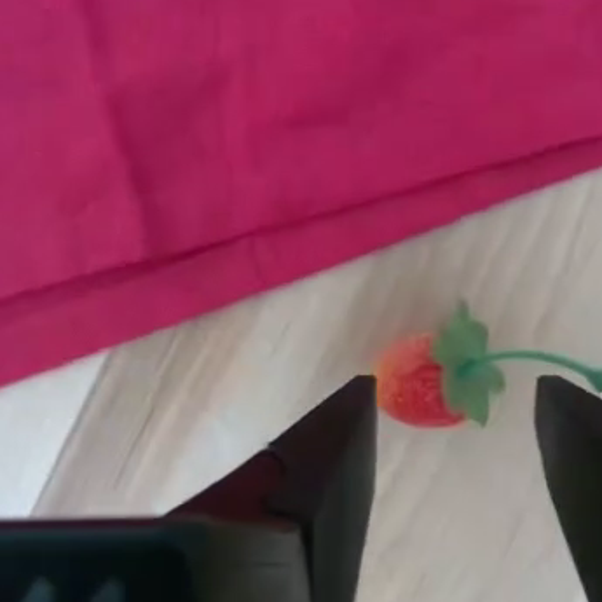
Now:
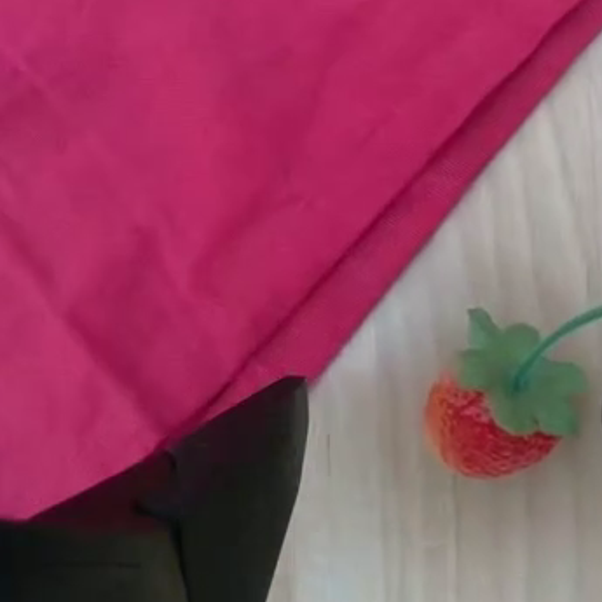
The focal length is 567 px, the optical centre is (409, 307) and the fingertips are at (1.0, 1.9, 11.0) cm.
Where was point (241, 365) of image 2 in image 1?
[247, 232]
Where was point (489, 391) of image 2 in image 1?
[444, 368]
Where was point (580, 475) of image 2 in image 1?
[456, 448]
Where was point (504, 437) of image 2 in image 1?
[436, 404]
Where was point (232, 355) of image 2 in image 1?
[245, 220]
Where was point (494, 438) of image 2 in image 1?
[428, 401]
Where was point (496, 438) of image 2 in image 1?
[429, 402]
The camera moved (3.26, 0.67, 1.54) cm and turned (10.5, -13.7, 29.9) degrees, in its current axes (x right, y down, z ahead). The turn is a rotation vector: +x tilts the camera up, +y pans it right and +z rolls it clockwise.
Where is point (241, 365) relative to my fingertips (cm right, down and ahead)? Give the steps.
Same point in image 1: (247, 232)
Lens distortion: small
Without the rotation = (247, 232) rotated by (-10.5, 13.7, -29.9) degrees = (392, 387)
Shift in x = 392 − 241 = 151 px
Pixels from centre = 392 − 409 = -17 px
Depth = (focal length × move right − pixels from centre × move ahead) ÷ shift = (567 × 3.26 − (-17) × 1.54) ÷ 151 = (1848.42 − (-26.18)) ÷ 151 = 1874.6 ÷ 151 = 12.4 cm
Right of the camera = (x − centre x) × depth ÷ focal length = (241 − 409) × 12.4 ÷ 567 = -3.7 cm
Down from the camera = (y − centre y) × depth ÷ focal length = (365 − 307) × 12.4 ÷ 567 = 1.3 cm
From the fingertips = (right, down, depth) − fingertips = (-3.7, 1.3, 12.4) − (1.0, 1.9, 11.0) = (-4.7, -0.6, 1.4) cm
Between the fingers? no
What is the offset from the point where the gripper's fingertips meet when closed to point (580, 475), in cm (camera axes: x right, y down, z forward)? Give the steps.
Same point in image 1: (456, 448)
Lens distortion: small
Without the rotation = (456, 448) rotated by (-10.5, 13.7, -29.9) degrees = (703, 487)
Shift in x = 703 − 580 = 123 px
Pixels from centre = 703 − 409 = 294 px
Depth = (focal length × move right − pixels from centre × move ahead) ÷ shift = (567 × 3.26 − 294 × 1.54) ÷ 123 = (1848.42 − 452.76) ÷ 123 = 1395.66 ÷ 123 = 11.3 cm
Right of the camera = (x − centre x) × depth ÷ focal length = (580 − 409) × 11.3 ÷ 567 = 3.4 cm
Down from the camera = (y − centre y) × depth ÷ focal length = (475 − 307) × 11.3 ÷ 567 = 3.3 cm
From the fingertips = (right, down, depth) − fingertips = (3.4, 3.3, 11.3) − (1.0, 1.9, 11.0) = (2.4, 1.4, 0.3) cm
Between the fingers? maybe
